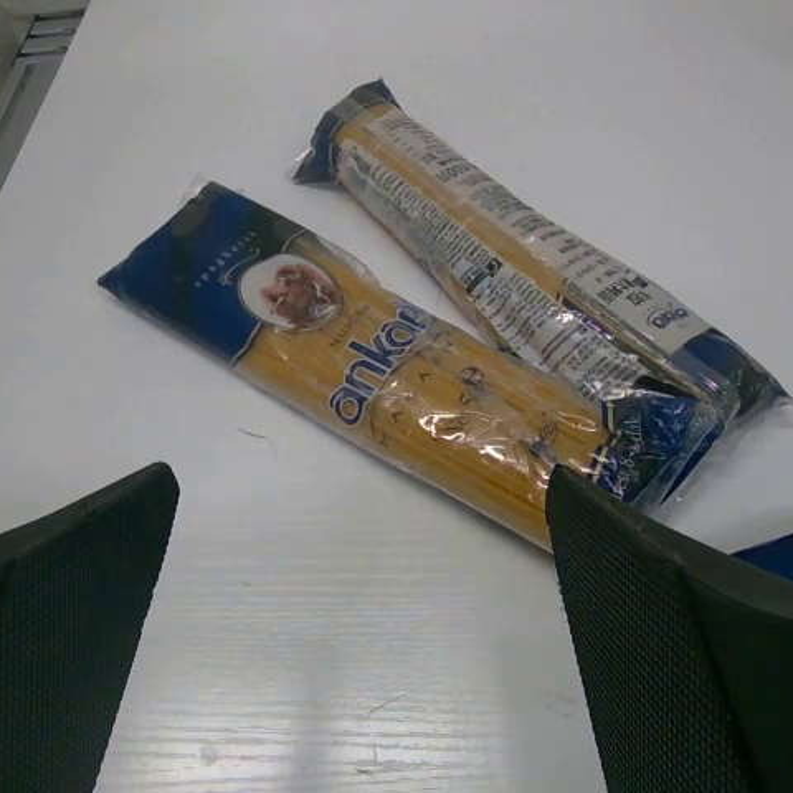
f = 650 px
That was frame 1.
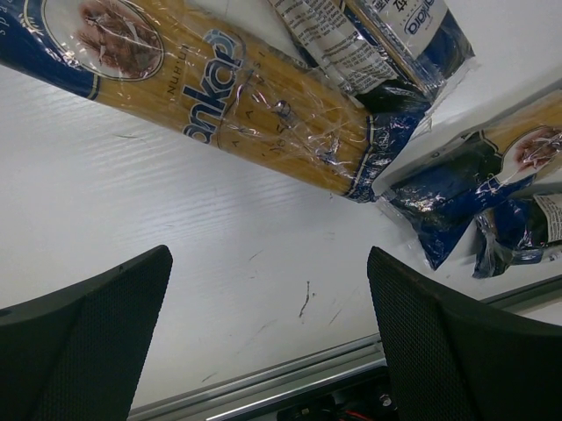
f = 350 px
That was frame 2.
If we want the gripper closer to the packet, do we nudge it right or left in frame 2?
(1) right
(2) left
(2)
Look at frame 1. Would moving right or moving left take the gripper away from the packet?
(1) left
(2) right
(2)
